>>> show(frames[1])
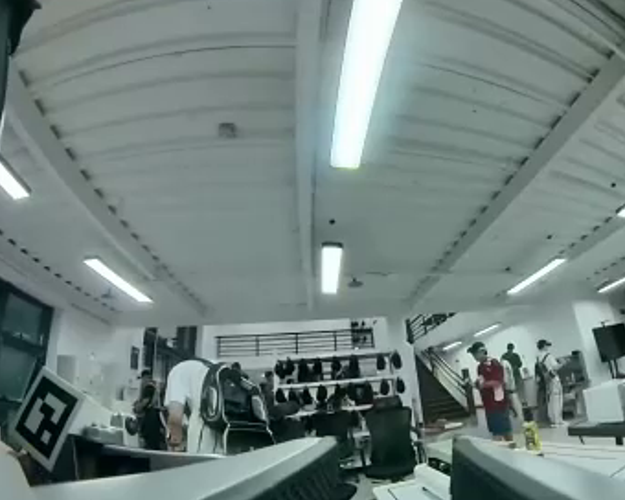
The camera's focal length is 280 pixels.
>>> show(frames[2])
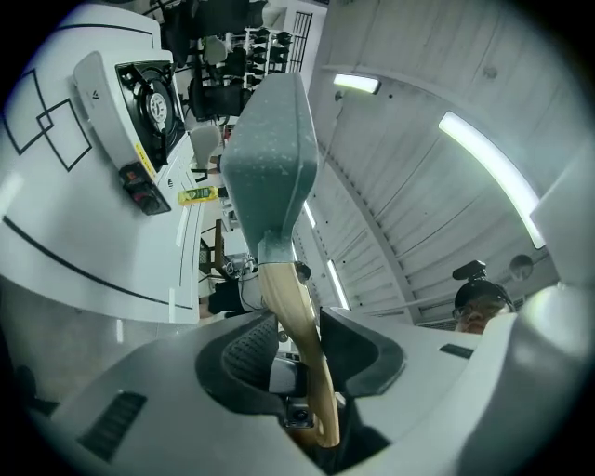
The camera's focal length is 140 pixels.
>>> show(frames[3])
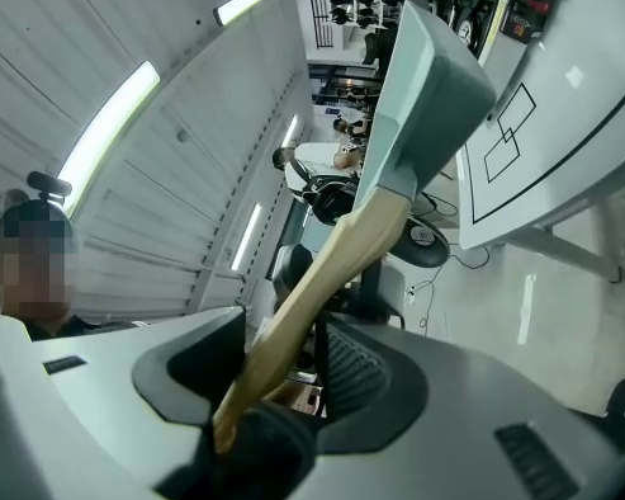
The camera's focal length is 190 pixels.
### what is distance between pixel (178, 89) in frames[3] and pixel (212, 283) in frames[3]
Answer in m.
Around 2.85 meters.

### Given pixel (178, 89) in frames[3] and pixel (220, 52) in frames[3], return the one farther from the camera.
pixel (220, 52) in frames[3]

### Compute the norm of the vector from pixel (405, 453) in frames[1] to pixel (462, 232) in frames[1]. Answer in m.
2.66 meters or so.

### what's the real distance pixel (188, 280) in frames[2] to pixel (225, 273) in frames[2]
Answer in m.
Looks like 1.10 meters.

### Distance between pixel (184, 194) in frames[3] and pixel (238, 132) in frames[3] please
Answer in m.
Just about 1.35 meters.

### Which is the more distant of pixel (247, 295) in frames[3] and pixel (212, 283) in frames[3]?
It would be pixel (247, 295) in frames[3].

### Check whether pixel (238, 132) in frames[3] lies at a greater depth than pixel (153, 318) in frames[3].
yes

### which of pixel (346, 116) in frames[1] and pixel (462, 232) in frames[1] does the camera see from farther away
That would be pixel (462, 232) in frames[1].

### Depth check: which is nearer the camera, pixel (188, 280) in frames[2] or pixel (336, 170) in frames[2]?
Pixel (188, 280) in frames[2], by the look of it.

